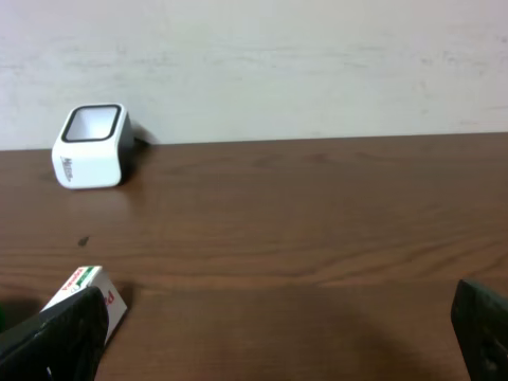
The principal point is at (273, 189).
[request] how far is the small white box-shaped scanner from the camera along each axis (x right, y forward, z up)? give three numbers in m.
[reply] [-0.242, 0.461, 0.062]
